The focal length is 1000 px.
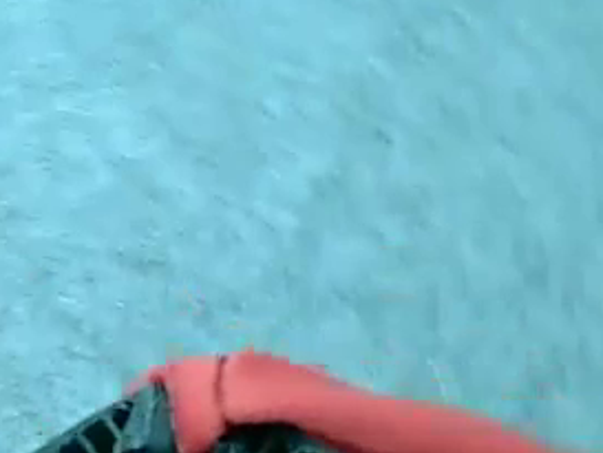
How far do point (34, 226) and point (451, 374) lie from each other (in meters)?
0.164

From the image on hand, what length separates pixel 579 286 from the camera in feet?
1.264

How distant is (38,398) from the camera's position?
345mm

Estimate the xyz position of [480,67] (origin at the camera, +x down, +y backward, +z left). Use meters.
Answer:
(-0.067, -0.431, -0.075)

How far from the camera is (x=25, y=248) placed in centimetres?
37.1

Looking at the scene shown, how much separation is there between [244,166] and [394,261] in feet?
0.229

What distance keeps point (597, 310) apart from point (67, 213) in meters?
0.202

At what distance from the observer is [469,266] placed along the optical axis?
0.384 metres

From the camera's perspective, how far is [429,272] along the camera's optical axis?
0.381m

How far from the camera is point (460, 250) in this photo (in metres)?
0.387

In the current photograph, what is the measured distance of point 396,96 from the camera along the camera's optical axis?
1.381ft

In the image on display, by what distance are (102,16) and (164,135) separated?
69 mm

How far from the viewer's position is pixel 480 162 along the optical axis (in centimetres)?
40.8

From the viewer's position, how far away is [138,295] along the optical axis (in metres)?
0.366

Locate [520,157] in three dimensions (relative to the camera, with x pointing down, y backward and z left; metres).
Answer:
(-0.027, -0.410, -0.087)

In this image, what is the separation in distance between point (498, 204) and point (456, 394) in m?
0.082

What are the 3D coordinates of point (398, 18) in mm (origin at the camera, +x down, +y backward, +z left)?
(-89, -440, -42)

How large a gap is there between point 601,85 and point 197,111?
0.553 ft
